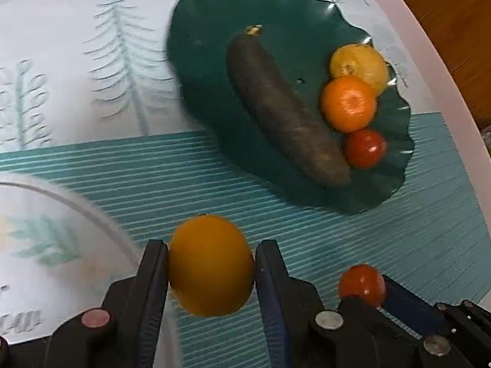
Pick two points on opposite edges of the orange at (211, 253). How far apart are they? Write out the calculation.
True span: about 3.5 cm
Edge pixels: (211, 214), (211, 317)
Apparent span = 317 - 214 = 103 px
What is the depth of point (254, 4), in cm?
32.0
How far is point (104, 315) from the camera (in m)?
0.07
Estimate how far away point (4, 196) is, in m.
0.19
